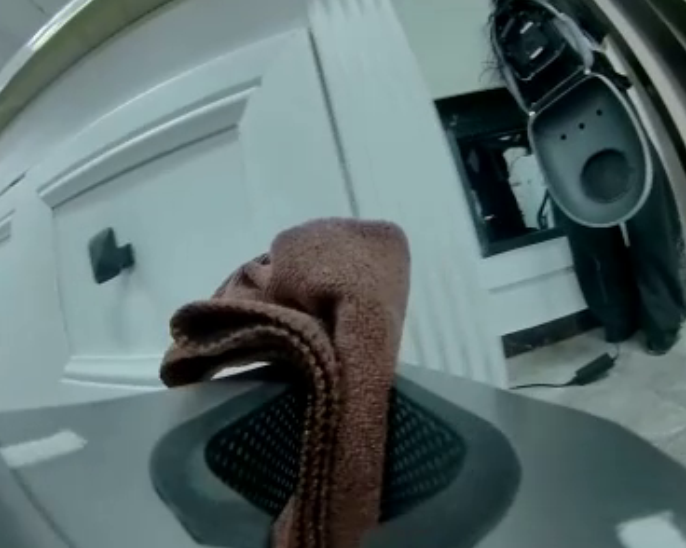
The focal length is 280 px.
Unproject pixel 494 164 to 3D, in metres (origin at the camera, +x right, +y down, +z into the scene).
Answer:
(0.730, -0.502, 1.167)

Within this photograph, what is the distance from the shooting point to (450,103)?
116.8cm

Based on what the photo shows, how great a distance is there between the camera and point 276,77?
0.421 feet

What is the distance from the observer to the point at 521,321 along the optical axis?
105.3 centimetres

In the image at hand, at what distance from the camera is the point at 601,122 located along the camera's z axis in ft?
1.887

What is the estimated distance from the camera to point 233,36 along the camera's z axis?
0.133 metres

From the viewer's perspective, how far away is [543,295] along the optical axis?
1019mm

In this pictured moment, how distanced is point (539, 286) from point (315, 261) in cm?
124.3

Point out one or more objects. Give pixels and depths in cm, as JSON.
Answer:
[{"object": "post", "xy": [383, 146], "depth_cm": 12.5}, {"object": "cloth", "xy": [317, 351], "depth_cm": 8.2}]

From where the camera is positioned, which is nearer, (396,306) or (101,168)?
(396,306)

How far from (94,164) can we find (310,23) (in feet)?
0.587

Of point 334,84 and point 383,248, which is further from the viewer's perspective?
point 334,84

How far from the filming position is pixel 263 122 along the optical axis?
13.3 cm

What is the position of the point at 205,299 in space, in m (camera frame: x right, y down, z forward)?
(-0.077, 0.016, 0.153)

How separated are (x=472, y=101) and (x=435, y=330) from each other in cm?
146.0

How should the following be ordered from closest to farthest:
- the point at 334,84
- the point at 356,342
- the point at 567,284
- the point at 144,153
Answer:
the point at 356,342, the point at 334,84, the point at 144,153, the point at 567,284

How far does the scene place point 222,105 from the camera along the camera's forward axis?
0.439 ft

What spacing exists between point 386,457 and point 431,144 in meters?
0.131
